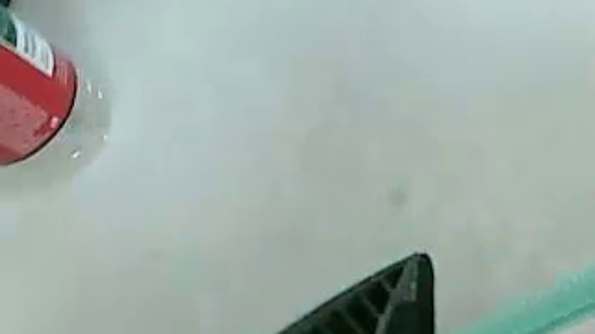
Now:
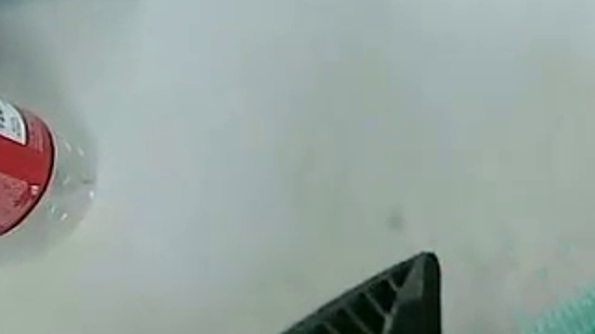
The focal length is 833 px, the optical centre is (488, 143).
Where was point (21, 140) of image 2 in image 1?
[48, 71]
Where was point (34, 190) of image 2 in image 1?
[53, 122]
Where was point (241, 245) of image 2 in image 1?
[247, 199]
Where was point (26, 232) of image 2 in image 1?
[40, 164]
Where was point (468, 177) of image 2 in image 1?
[473, 158]
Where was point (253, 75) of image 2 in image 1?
[276, 38]
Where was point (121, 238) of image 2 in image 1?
[129, 179]
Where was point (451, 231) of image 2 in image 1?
[451, 207]
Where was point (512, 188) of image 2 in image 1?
[514, 173]
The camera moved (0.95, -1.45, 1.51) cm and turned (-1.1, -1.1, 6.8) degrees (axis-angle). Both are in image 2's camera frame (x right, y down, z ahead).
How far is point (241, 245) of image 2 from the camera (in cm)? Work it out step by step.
Match in image 1: (247, 199)
Lens distortion: small
Without the rotation = (247, 199) rotated by (1.1, 1.1, -6.8) degrees = (272, 210)
Shift in y = 210 - 245 = -35 px
Pixels from centre = 210 - 143 = 67 px
Depth = (focal length * move down - pixels from centre * move ahead) / shift = (833 * (-1.45) - 67 * 1.51) / (-35) = (-1207.85 - 101.17) / (-35) = -1309.02 / (-35) = 37.4 cm
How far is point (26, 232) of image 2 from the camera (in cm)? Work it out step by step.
Match in image 1: (40, 164)
Lens distortion: small
Without the rotation = (40, 164) rotated by (1.1, 1.1, -6.8) degrees = (65, 199)
Shift in x = 65 - 26 = 39 px
Pixels from centre = 65 - 488 = -423 px
Depth = (focal length * move right - pixels from centre * move ahead) / shift = (833 * 0.95 - (-423) * 1.51) / 39 = (791.35 - (-638.73)) / 39 = 1430.08 / 39 = 36.7 cm
